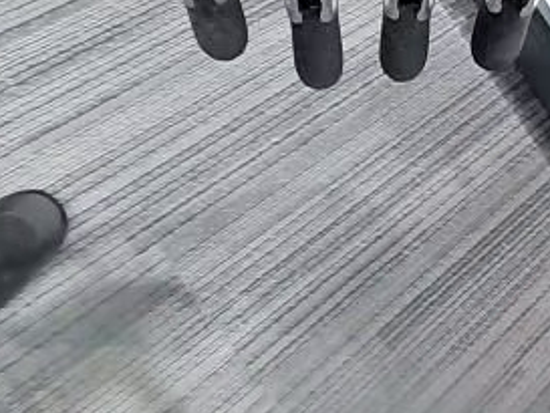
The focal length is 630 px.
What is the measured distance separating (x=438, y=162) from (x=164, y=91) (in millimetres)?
266

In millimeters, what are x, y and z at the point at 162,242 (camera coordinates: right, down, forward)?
(-91, 29, 542)

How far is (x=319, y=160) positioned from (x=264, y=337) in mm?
163

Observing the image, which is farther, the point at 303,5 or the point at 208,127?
the point at 208,127

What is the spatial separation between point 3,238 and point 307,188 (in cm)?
24.2

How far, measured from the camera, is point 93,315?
0.524 metres

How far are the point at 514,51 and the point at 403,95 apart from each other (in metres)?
0.453

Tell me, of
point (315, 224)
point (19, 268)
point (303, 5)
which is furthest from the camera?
point (315, 224)

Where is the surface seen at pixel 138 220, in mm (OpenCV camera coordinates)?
(-110, 10, 540)

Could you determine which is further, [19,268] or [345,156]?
[345,156]

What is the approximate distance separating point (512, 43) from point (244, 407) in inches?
17.34

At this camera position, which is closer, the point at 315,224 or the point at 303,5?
the point at 303,5

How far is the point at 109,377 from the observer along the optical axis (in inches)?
20.54

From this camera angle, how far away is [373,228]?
58.2cm

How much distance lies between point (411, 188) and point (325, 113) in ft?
0.361

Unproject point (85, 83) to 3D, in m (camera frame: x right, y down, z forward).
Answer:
(-0.155, -0.104, 0.543)

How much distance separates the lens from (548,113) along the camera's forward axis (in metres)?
0.634

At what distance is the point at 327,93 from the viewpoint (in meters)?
0.590

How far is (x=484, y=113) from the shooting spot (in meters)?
0.624

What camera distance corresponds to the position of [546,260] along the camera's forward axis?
24.11 inches

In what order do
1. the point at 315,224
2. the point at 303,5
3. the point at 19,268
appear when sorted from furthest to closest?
1. the point at 315,224
2. the point at 19,268
3. the point at 303,5

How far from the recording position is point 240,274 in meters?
0.553

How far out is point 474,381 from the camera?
58.0cm
